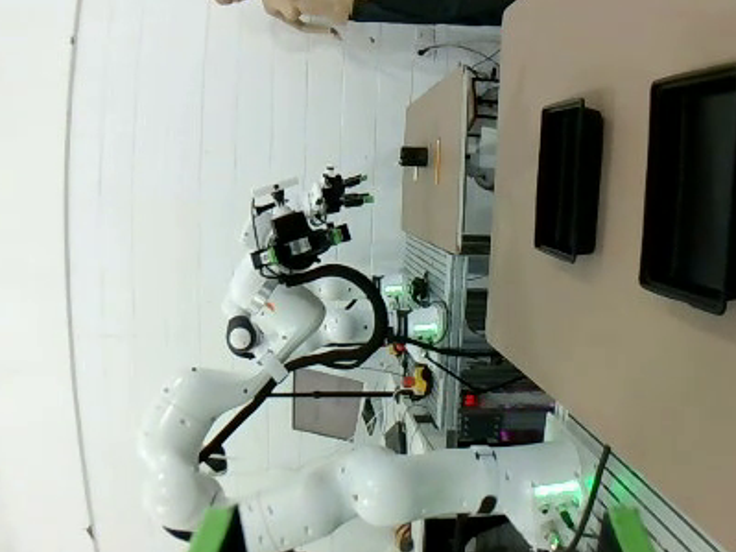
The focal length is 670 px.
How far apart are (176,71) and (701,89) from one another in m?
3.128

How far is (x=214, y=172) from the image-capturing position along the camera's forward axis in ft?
10.805

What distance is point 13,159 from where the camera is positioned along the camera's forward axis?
3066 millimetres

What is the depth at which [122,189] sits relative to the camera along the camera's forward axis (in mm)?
3205

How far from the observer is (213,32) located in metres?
3.220

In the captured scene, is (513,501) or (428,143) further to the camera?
(428,143)

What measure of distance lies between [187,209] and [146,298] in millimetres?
498

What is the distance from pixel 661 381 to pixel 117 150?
312.7cm

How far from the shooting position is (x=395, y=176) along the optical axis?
348.4 cm

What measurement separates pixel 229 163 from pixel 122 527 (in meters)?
2.066

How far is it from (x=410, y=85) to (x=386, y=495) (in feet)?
9.348

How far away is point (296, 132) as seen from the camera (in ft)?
11.018

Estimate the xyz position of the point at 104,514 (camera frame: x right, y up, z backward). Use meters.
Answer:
(-1.488, -1.287, -3.304)

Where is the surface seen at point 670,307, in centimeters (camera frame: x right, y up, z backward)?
(27.9, -2.6, -56.6)

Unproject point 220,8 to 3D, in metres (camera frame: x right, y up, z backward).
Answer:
(-0.780, 1.403, -3.214)

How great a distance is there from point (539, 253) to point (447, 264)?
1.270 metres

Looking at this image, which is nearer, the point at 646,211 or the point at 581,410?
the point at 646,211

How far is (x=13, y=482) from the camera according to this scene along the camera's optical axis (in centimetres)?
318.3

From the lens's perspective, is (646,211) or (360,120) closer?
(646,211)

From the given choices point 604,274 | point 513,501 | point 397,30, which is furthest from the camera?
point 397,30

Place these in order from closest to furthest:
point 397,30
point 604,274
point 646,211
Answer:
1. point 646,211
2. point 604,274
3. point 397,30

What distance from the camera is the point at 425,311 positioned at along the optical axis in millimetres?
2295

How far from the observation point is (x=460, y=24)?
321.5 centimetres
